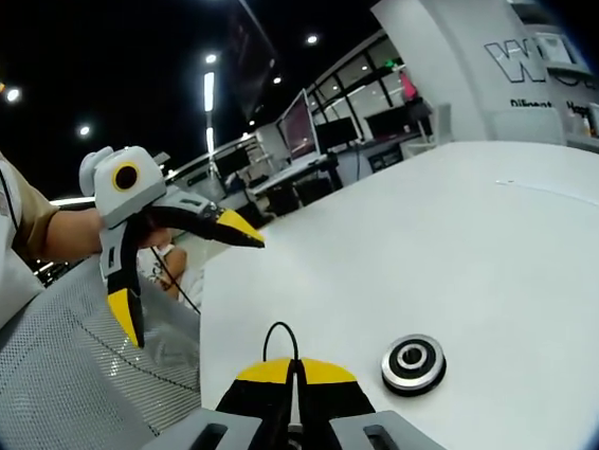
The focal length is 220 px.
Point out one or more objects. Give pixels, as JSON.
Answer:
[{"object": "ring", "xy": [280, 323]}]

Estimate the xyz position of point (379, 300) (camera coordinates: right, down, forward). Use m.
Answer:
(0.078, 0.071, 0.198)

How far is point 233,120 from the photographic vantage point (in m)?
4.048

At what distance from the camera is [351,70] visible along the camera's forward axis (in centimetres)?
307.2

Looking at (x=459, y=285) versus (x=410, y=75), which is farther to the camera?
(x=410, y=75)

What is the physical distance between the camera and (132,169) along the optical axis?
0.540 feet

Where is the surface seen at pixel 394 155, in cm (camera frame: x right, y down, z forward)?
(92.1, -70.0, 198.8)

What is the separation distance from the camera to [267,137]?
4755 mm

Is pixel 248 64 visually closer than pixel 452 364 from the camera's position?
No

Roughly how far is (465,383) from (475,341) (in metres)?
0.036

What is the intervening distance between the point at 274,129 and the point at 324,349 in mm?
5222

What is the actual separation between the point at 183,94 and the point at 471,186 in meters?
3.367

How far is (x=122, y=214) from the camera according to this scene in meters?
0.170

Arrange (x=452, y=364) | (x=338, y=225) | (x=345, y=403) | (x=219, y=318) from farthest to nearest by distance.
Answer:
(x=338, y=225)
(x=219, y=318)
(x=452, y=364)
(x=345, y=403)

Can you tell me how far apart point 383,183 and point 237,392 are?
602 mm

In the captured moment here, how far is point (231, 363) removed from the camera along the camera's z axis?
0.608 ft

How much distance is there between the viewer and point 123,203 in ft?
0.542

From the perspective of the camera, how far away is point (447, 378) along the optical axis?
9.6 cm
